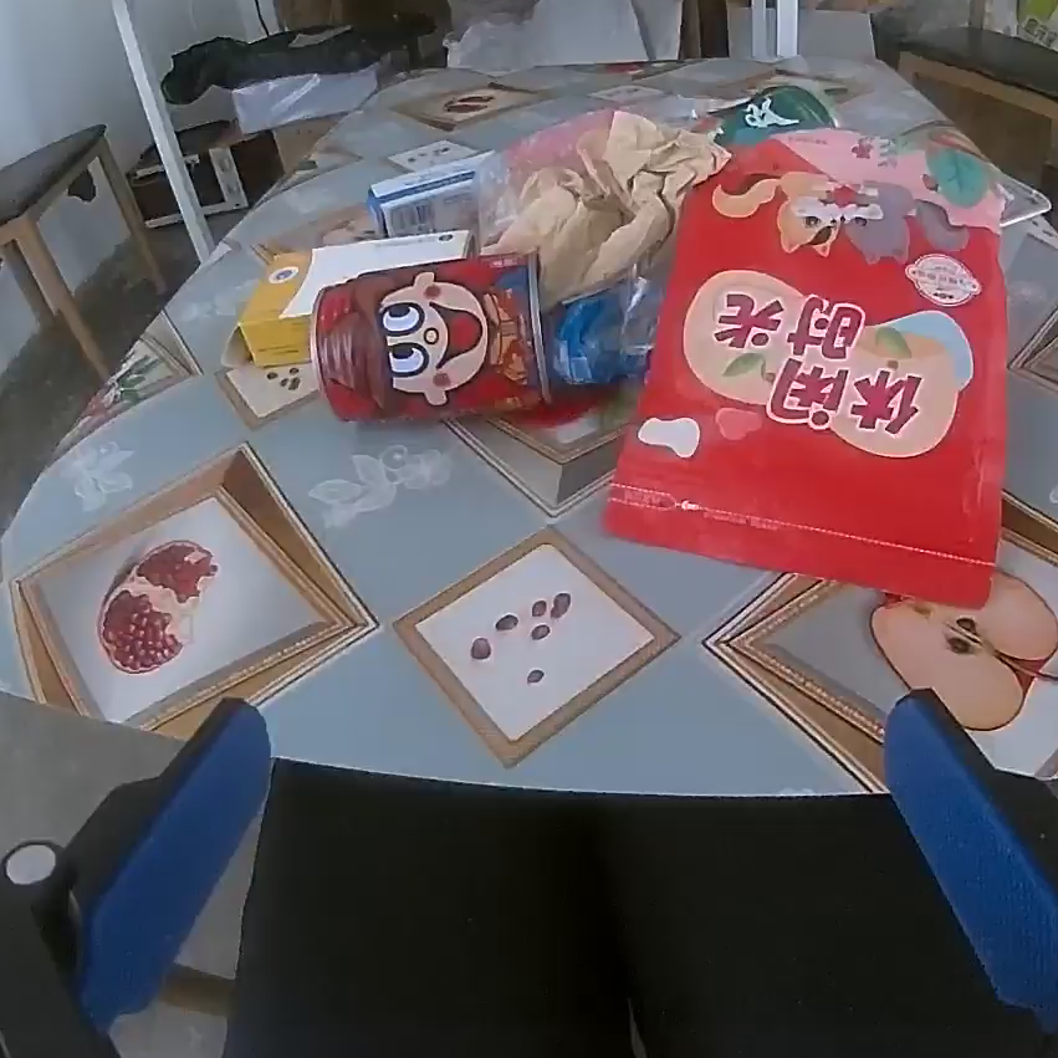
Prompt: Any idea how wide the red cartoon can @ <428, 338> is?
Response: About 6.0 cm

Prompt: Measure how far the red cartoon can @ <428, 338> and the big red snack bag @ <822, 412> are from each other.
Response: About 14.7 cm

